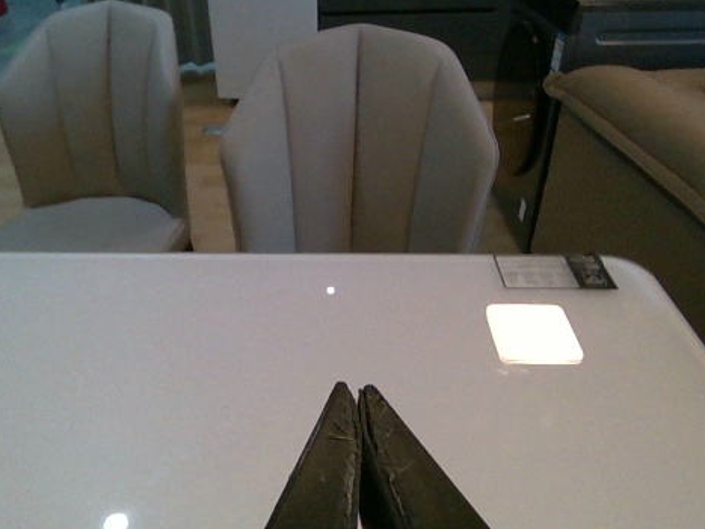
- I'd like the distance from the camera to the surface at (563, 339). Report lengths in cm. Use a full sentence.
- The z-distance from the camera to the surface at (563, 339) is 68.6 cm.
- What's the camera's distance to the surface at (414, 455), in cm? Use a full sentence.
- The camera is separated from the surface at (414, 455) by 8.1 cm.
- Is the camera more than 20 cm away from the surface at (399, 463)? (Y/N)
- N.
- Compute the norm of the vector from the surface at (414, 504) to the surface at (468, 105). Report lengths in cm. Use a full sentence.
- The segment joining the surface at (414, 504) and the surface at (468, 105) has a length of 99.5 cm.
